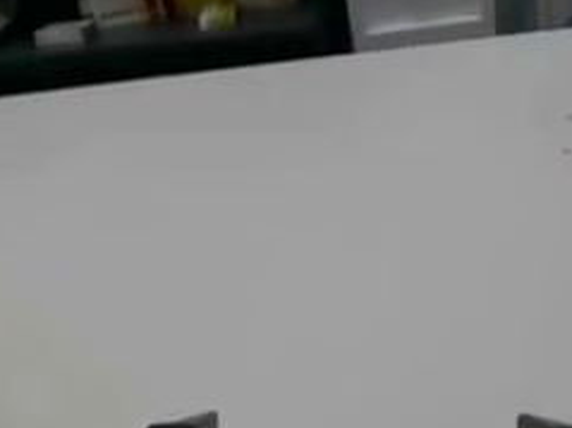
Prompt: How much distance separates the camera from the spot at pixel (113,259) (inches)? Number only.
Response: 18.6

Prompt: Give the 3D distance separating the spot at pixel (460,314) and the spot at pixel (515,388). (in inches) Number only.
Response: 2.2

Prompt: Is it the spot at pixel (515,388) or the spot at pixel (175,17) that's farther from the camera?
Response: spot at pixel (175,17)

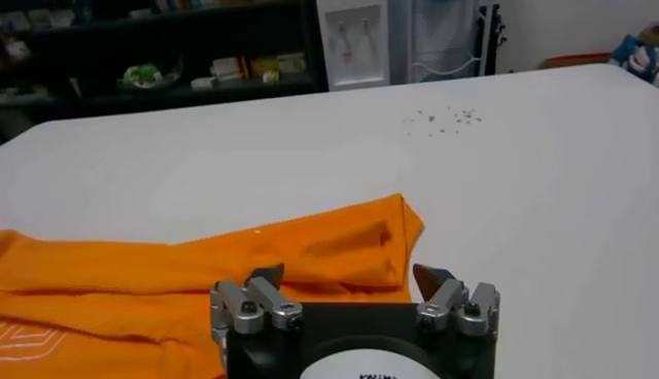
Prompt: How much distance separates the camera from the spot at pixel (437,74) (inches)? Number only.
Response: 65.7

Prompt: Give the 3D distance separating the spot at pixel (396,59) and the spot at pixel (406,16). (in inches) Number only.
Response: 8.6

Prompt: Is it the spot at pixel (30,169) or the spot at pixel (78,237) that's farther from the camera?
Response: spot at pixel (30,169)

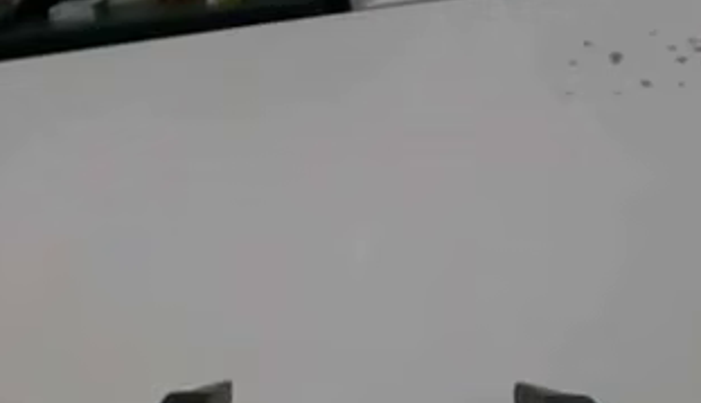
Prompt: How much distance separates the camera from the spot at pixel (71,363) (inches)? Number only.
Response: 13.6

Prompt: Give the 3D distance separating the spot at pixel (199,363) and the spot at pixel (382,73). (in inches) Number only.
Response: 11.4

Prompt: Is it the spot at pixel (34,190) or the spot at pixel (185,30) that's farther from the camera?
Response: spot at pixel (185,30)

